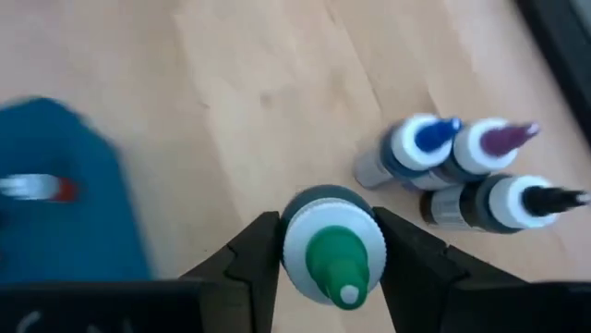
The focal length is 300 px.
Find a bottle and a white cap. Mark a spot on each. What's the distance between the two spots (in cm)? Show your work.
Bottle: at (333, 262), depth ≈ 7.0 cm
White cap: at (510, 212), depth ≈ 15.4 cm
Difference across the image ≈ 10.3 cm
Depth difference = 15.4 − 7.0 = 8.4 cm
Straight-line distance = √(difference across the image² + depth difference²) = √(10.3² + 8.4²) = 13.3 cm
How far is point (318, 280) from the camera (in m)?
0.074
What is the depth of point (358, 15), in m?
0.283
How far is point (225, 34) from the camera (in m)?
0.275
